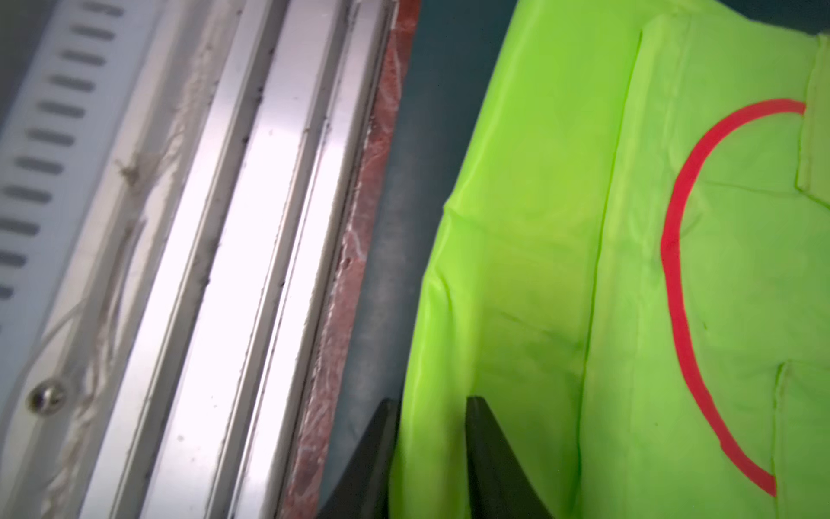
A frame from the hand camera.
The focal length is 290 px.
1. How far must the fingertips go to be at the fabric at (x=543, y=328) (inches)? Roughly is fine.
Around 2in, I'd say.
